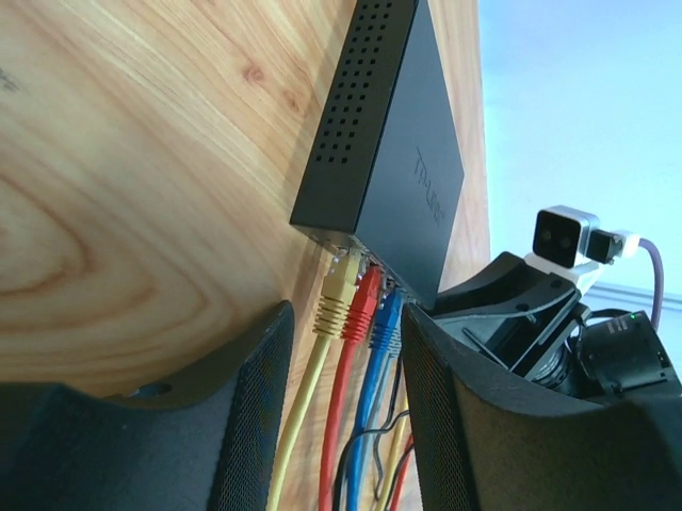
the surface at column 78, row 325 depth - 0.08 metres
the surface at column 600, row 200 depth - 0.60 metres
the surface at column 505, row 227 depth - 0.76 metres
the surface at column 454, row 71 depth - 0.32 metres
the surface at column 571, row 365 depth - 0.33 metres
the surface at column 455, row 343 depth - 0.11 metres
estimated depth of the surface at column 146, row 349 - 0.10 metres
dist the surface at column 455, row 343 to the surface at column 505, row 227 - 0.71 metres
